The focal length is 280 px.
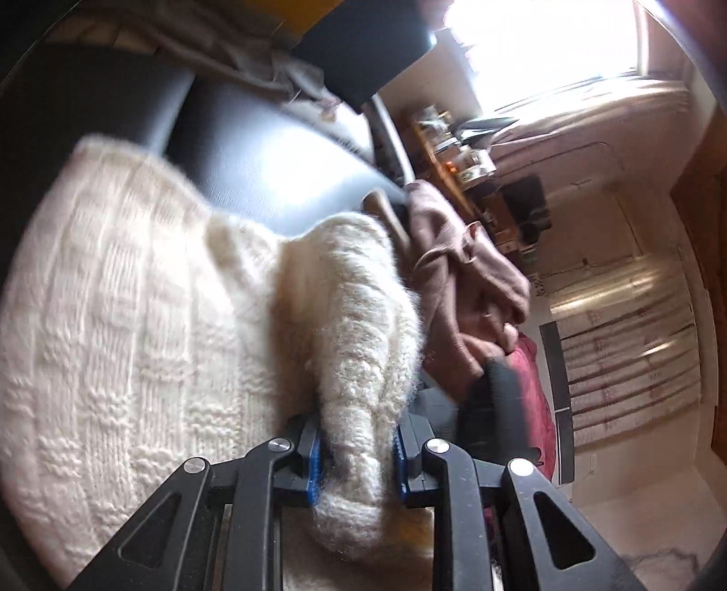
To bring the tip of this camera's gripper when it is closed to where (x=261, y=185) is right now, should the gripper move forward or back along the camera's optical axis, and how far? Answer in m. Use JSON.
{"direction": "forward", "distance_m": 0.136}

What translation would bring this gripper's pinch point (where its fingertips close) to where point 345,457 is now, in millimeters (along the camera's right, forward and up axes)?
(-4, -51, -10)

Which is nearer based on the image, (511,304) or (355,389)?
(355,389)

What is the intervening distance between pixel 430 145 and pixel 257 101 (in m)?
1.10

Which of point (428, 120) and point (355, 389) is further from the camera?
point (428, 120)

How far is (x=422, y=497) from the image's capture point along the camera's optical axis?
0.215 ft

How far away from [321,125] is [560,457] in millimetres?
3179

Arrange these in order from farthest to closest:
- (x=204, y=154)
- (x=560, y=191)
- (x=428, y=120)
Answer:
(x=560, y=191) > (x=428, y=120) > (x=204, y=154)

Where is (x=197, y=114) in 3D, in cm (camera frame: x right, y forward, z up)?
(-17.6, 21.0, 22.2)

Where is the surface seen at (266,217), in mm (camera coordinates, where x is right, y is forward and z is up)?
(-93, 264, 101)

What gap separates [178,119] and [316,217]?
0.683 feet

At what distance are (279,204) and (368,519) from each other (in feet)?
0.96

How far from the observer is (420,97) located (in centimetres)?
103.5

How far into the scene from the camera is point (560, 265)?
225.5 centimetres

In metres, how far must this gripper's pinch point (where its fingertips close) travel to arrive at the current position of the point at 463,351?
0.24

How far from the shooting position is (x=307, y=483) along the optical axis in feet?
0.22

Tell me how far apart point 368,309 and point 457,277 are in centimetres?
32.4

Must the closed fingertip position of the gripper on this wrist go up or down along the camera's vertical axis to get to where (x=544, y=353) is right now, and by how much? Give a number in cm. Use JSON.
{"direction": "down", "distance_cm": 32.8}

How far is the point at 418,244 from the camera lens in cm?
39.8

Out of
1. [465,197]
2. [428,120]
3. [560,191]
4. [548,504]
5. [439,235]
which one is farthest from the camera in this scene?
[560,191]

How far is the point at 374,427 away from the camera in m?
0.09

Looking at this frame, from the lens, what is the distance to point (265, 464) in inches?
2.68

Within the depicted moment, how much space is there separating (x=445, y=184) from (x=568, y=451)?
275.3 centimetres

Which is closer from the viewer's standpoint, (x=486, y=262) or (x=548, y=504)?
(x=548, y=504)

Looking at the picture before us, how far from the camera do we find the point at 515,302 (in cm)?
41.2

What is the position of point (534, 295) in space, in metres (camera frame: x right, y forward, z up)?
(1.736, 2.353, 0.196)

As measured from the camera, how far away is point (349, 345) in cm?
9.8
